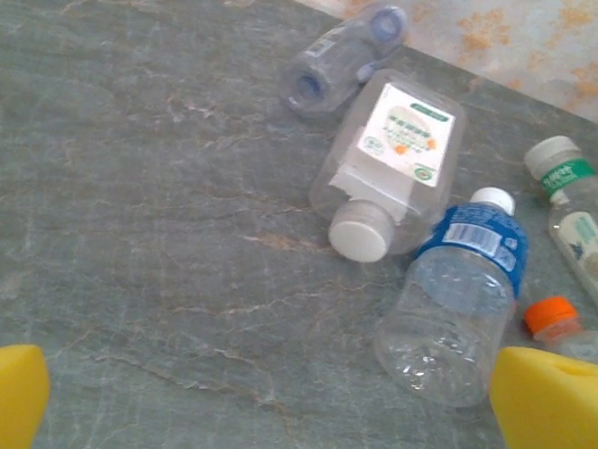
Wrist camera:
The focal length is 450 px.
To place the blue-labelled bottle located at (462, 293) at the green-capped bottle located at (587, 230), the robot would have to move it horizontally to the right in the image.
The white-labelled bottle located at (396, 157) is placed, relative to the green-capped bottle located at (587, 230), to the left in this shot.
Vertical direction in the photo, the green-capped bottle located at (587, 230) to the white-labelled bottle located at (396, 157): up.
Vertical direction in the photo, the white-labelled bottle located at (396, 157) to the blue-labelled bottle located at (462, 293): down.
